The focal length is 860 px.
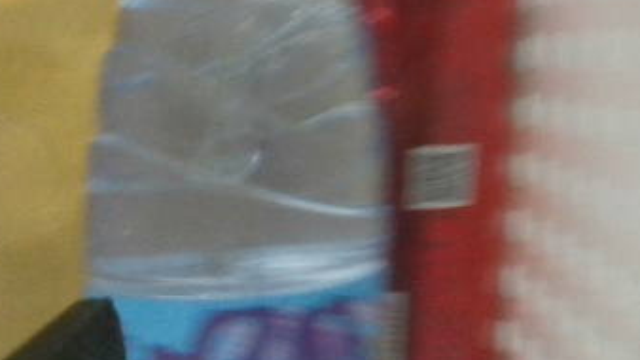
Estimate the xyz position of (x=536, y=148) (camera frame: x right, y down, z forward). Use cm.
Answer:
(6.9, -1.0, 27.1)

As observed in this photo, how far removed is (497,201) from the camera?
0.884 ft

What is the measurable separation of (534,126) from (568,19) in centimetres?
3.5

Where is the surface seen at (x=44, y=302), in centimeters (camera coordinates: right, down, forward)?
(-6.8, 3.0, 22.1)

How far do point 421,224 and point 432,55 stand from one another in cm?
5.2

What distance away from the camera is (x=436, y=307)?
271mm

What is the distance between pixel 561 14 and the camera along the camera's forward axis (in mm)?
265

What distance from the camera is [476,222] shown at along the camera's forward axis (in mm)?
269

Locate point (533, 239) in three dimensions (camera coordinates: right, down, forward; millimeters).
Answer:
(69, 19, 275)

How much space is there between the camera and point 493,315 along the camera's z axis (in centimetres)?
27.8

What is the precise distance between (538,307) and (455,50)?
0.089 m

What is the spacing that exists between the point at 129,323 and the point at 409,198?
0.106 meters

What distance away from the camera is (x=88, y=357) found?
0.108m

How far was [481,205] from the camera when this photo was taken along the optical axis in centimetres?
26.9

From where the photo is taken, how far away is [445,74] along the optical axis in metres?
0.256

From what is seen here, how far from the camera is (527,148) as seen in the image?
27.1 cm
